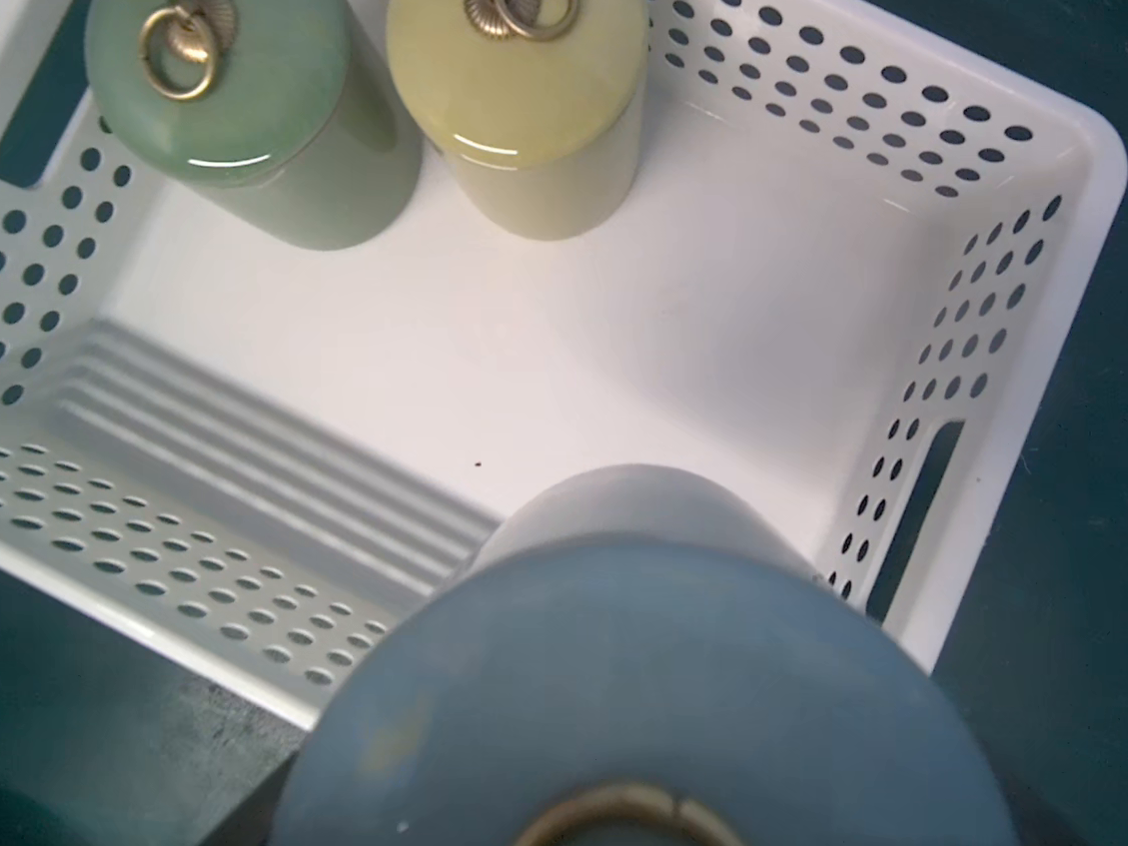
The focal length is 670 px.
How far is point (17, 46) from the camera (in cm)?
20.3
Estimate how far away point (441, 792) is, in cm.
6.6
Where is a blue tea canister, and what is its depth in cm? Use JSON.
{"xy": [644, 811], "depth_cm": 6.3}
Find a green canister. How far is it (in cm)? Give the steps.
Position in the image: (239, 79)
Opposite edges: (138, 154), (360, 28)
Span in the image = √((360 − 138)² + (154 − 28)²) = 255 px
Actual span ≈ 7.3 cm
Depth = focal length × actual span ÷ span in the image = 670 × 7.3 ÷ 255 = 19.2 cm
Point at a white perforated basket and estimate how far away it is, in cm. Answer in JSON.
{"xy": [225, 428], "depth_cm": 27.7}
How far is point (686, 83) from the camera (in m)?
0.273
